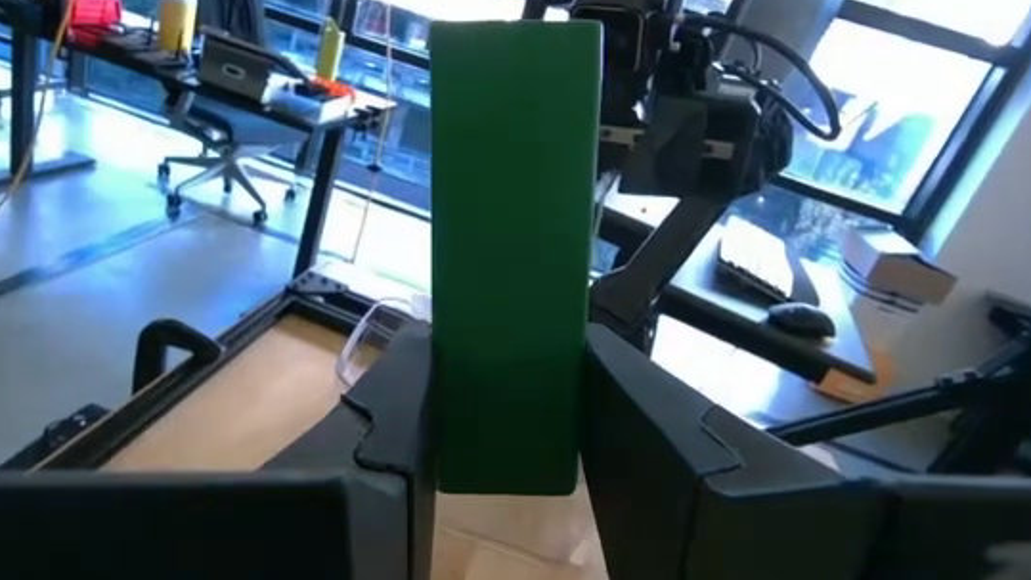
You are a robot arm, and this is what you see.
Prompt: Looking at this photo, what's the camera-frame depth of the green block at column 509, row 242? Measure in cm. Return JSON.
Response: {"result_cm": 9.0}

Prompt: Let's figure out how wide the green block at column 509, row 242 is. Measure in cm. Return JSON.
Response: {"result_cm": 2.3}

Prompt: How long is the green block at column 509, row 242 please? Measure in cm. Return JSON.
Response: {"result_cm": 7.0}

